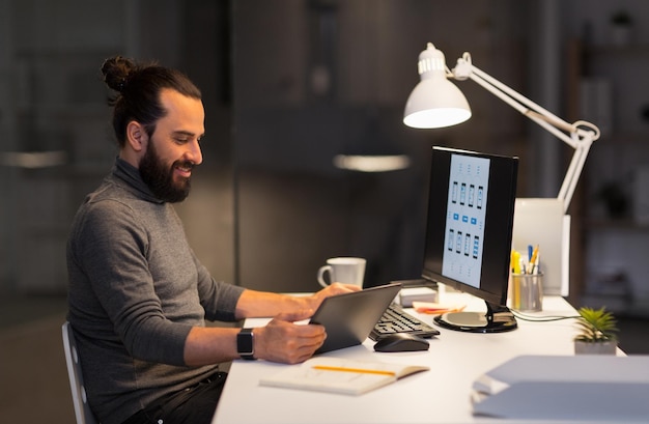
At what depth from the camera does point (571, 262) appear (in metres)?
5.76

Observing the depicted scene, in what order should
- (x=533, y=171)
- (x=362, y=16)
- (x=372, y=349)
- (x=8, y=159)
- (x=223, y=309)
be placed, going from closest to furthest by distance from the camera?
(x=372, y=349) → (x=223, y=309) → (x=8, y=159) → (x=362, y=16) → (x=533, y=171)

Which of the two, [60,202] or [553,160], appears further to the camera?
[553,160]

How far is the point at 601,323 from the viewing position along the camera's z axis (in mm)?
1617

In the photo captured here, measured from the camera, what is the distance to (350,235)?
170 inches

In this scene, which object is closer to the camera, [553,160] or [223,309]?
[223,309]

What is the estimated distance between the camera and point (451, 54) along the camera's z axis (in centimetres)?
454

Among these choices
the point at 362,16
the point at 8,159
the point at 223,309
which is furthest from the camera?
the point at 362,16

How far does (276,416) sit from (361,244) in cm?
292

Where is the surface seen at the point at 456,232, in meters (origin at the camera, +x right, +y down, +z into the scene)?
(0.33, 0.05, 2.16)

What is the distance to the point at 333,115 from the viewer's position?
426cm

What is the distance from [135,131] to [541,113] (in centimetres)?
113

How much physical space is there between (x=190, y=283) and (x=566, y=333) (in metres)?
0.90

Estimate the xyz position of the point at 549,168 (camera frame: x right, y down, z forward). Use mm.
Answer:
(1465, -283, 5633)

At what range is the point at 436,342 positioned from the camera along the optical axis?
6.34 feet

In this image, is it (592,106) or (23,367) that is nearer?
(23,367)

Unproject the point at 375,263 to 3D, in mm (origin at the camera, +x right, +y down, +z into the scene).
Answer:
(258, 260, 4355)

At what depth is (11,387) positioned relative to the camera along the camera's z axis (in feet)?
10.2

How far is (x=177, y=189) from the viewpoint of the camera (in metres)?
2.11

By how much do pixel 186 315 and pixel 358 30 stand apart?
99.7 inches

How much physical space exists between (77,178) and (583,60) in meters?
3.81

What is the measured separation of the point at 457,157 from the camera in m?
2.18

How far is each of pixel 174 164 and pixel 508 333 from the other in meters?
0.89
